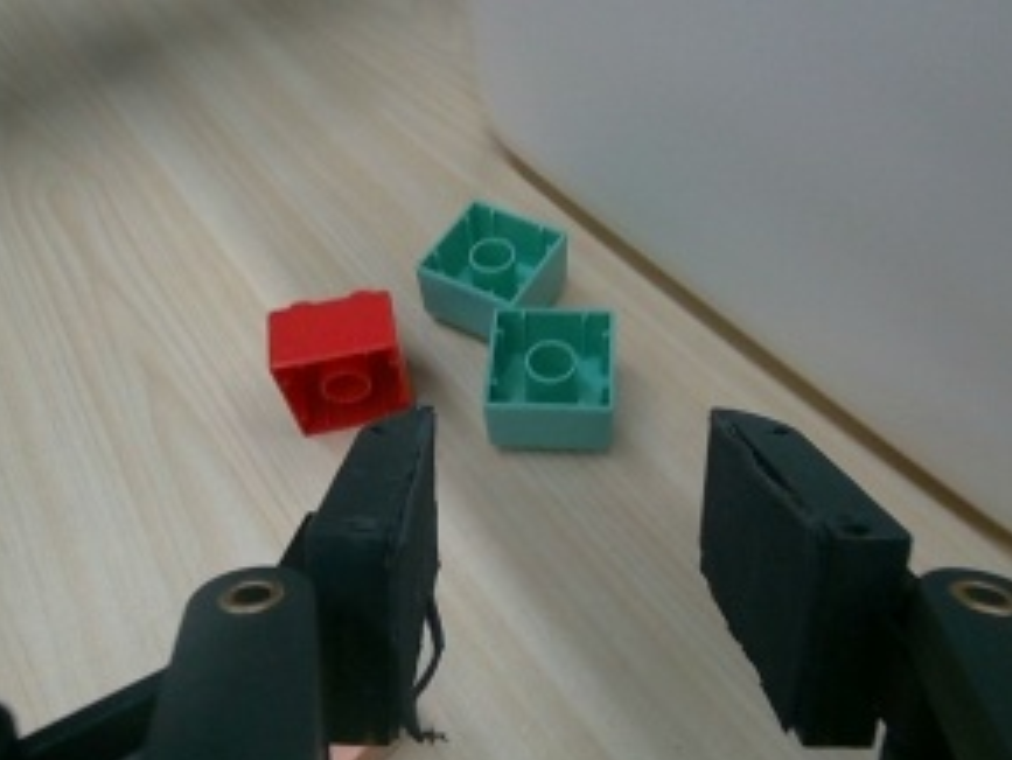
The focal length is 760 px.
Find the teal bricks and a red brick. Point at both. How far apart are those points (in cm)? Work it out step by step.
Teal bricks: pixel (555, 380), depth ≈ 18.9 cm
Red brick: pixel (334, 358), depth ≈ 18.5 cm
Offset across the image ≈ 5.4 cm
Depth offset = 18.9 − 18.5 = 0.4 cm
Total distance = √(offset across the image² + depth offset²) = √(5.4² + 0.4²) = 5.4 cm
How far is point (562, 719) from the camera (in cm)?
16.5
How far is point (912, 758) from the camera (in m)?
0.068
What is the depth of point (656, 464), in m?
0.198
